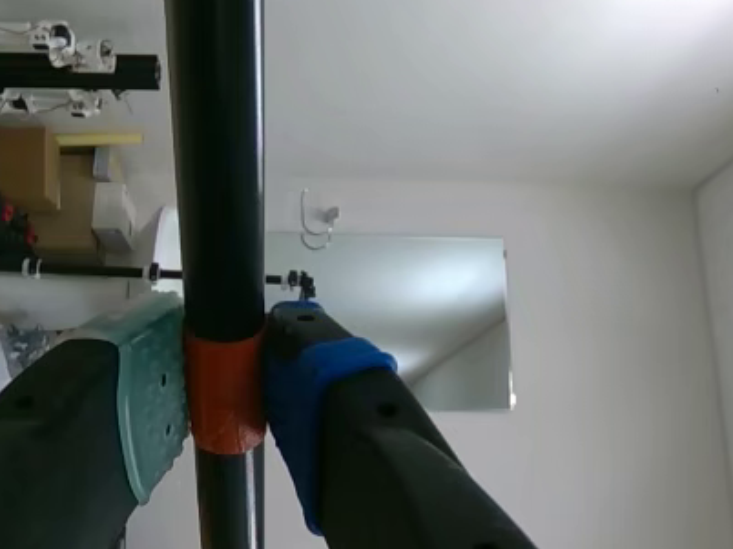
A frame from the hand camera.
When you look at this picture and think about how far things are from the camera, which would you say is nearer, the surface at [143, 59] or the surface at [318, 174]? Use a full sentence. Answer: Depth-wise, of the surface at [143, 59] and the surface at [318, 174], the nearer is the surface at [143, 59].
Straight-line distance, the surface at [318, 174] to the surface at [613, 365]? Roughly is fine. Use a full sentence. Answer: The straight-line distance between the surface at [318, 174] and the surface at [613, 365] is 4 ft.
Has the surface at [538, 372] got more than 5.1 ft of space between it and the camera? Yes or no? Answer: yes
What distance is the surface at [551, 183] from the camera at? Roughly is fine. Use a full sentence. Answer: The estimated depth of the surface at [551, 183] from the camera is 9 ft.
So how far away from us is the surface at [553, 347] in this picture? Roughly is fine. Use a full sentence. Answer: The range from the camera to the surface at [553, 347] is 8 ft.
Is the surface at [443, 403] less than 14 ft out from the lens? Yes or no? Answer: yes
